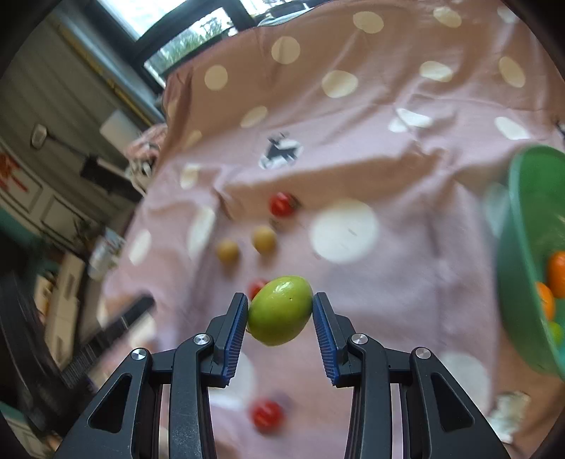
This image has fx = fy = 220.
Query: The spot at (331, 298) to the spot at (449, 316), how far, in centimeters? Just the number.
Result: 10.4
Query: Now determine: the spot at (407, 193) or the spot at (178, 72), which is farther from the camera?
Result: spot at (178, 72)
Query: Could you check which is nearer to the camera, the spot at (124, 138) or the spot at (449, 316)?
Result: spot at (449, 316)
Query: Measure the spot at (178, 72) to the spot at (131, 196), straight line. (in centimeters) Just the number.
Result: 99.9
Query: Of the spot at (373, 340) and the spot at (131, 196), which lies nearer to the camera?
Result: spot at (373, 340)
Query: Camera-to-spot at (331, 298) range, in centimeters? Just the number.
Result: 18.4
